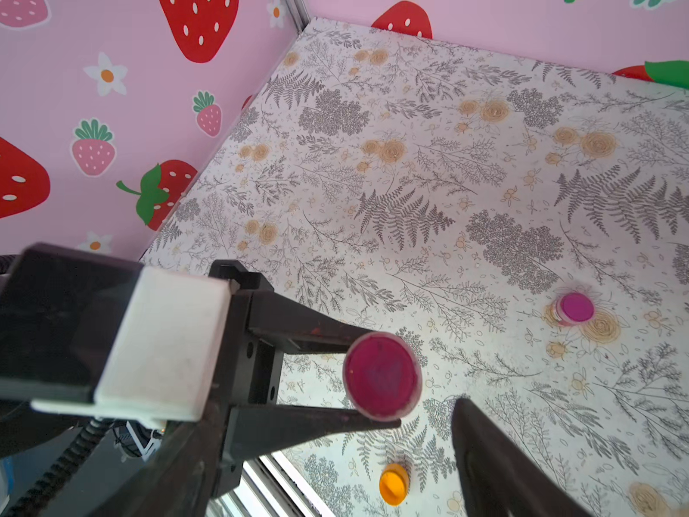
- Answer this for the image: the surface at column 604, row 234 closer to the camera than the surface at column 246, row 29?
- yes
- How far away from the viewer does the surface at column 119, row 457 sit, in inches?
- 19.1 inches
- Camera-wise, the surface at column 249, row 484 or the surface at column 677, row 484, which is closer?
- the surface at column 677, row 484
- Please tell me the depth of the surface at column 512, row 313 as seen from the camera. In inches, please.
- 15.3 inches
